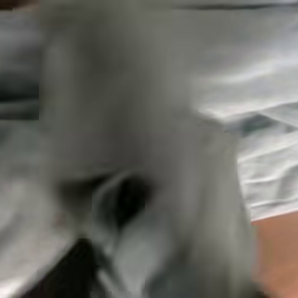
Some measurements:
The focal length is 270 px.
Measured from the fingertips in the gripper frame, the cloth at pixel (128,125) lies 0.6 centimetres left, 3.3 centimetres up and 3.1 centimetres forward.
